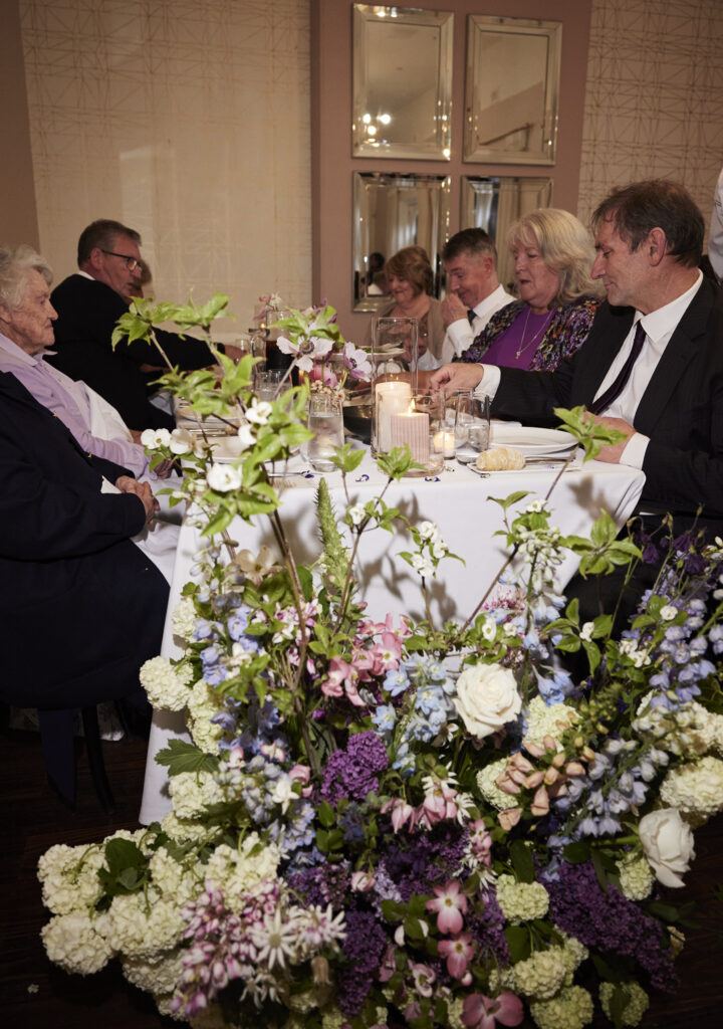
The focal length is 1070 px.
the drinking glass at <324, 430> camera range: 2.17 meters.
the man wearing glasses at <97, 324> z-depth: 3.80 meters.
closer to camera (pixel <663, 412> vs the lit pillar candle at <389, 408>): The lit pillar candle at <389, 408>.
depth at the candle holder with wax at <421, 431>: 2.10 meters.
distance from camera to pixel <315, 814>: 1.70 meters.
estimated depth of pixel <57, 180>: 4.89 meters.
